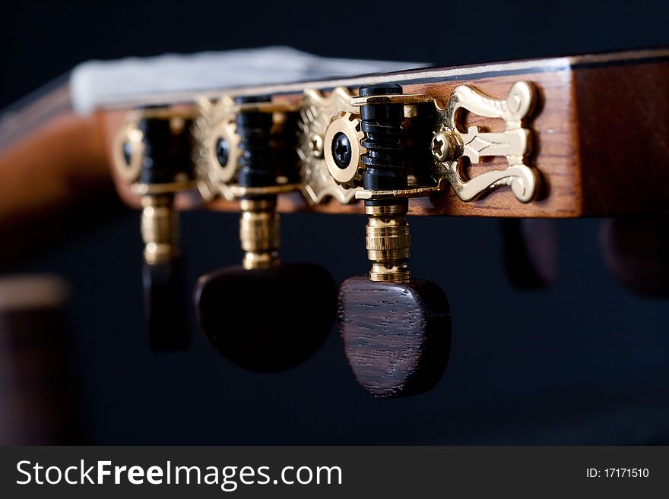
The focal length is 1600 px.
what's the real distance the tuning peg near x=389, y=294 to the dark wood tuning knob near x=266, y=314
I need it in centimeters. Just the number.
5
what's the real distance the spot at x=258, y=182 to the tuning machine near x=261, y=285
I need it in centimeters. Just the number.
2
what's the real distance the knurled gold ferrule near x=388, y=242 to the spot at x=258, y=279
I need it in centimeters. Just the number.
5
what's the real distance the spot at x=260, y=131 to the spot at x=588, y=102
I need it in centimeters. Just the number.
7
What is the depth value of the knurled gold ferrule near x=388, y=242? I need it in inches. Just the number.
10
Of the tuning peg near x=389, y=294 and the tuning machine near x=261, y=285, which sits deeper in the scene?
tuning machine
